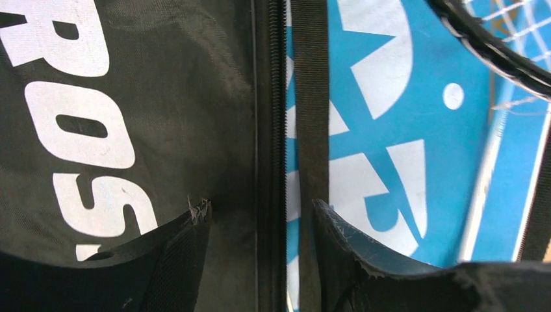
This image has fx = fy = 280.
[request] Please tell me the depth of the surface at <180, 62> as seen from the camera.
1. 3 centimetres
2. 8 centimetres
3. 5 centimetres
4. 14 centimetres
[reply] 4.
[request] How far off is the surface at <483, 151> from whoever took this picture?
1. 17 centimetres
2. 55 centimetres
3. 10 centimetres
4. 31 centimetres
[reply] 1.
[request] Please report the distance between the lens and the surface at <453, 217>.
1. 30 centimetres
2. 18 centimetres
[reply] 2.
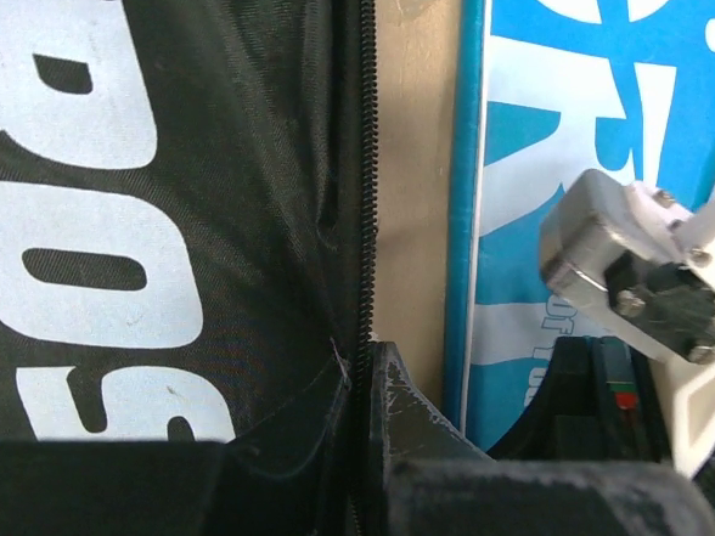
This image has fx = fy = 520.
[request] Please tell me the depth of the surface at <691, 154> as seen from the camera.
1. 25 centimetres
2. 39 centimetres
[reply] 1.
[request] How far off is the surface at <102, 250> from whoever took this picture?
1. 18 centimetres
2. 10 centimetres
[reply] 1.
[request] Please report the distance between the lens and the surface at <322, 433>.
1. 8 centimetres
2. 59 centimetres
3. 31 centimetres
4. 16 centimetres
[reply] 1.
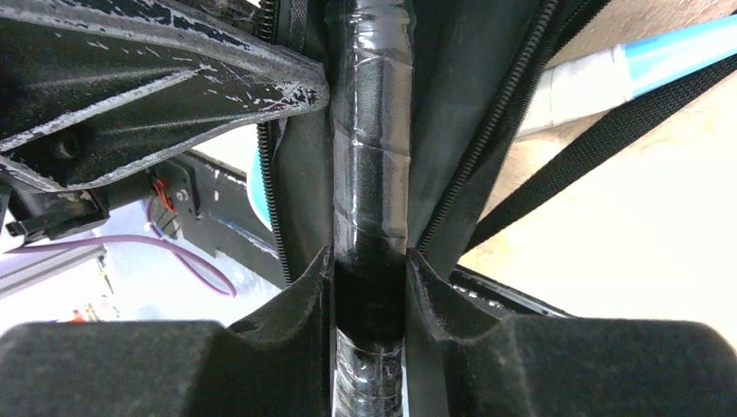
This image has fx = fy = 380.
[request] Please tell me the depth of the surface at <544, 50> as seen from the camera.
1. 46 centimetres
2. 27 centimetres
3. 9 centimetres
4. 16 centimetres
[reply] 4.
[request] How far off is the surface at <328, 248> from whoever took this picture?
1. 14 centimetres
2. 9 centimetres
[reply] 1.
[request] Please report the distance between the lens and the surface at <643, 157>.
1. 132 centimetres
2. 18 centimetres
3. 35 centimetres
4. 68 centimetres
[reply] 2.
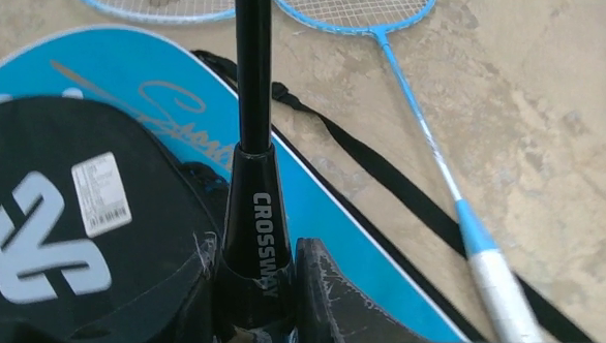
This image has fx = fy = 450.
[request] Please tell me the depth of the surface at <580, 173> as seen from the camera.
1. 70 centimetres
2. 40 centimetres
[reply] 2.
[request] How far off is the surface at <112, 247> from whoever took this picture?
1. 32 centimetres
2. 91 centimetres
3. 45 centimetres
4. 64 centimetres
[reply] 1.
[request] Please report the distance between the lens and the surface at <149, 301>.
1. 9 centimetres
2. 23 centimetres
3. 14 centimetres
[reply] 1.
